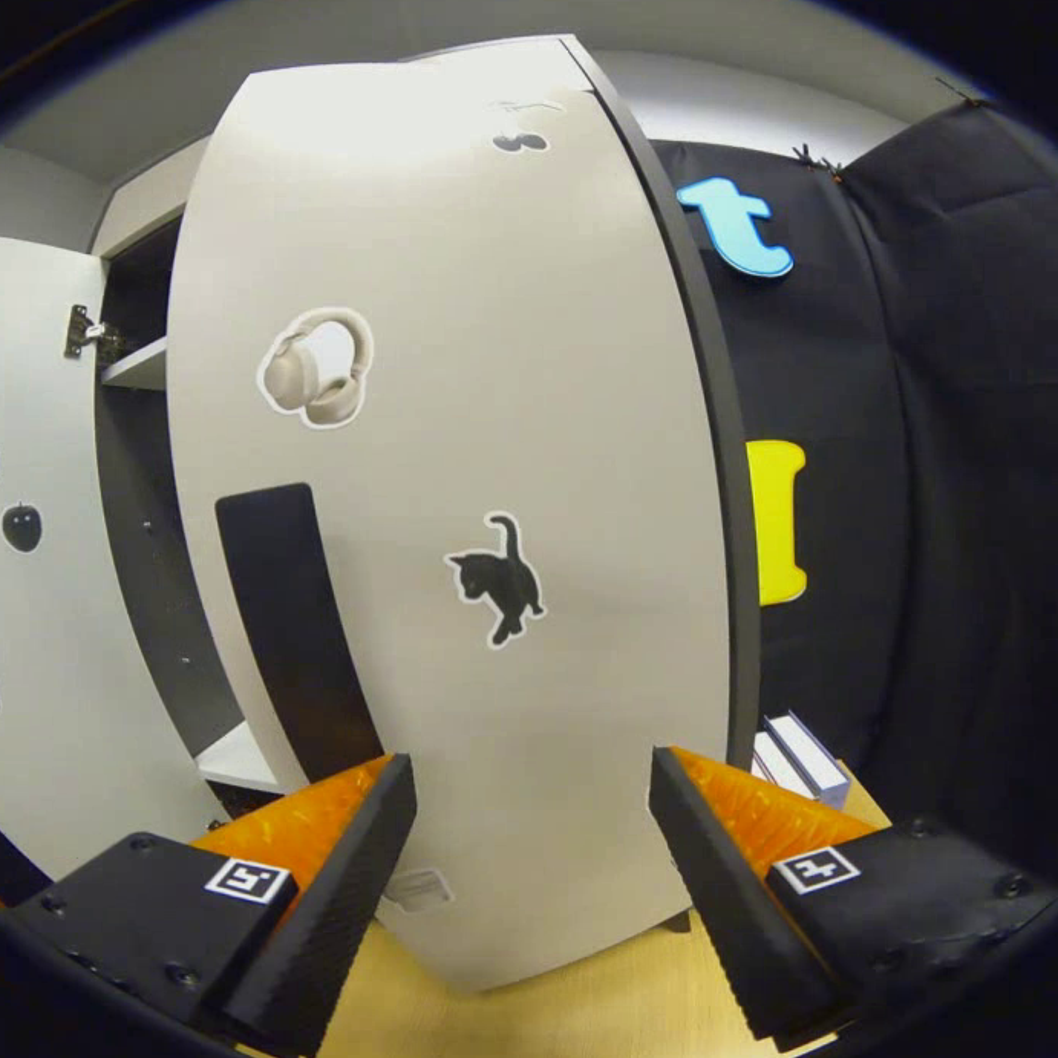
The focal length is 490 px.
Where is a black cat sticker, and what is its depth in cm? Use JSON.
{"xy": [499, 577], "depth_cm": 24.3}
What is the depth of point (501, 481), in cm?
23.6
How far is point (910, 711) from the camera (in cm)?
68.7
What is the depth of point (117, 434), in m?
0.34
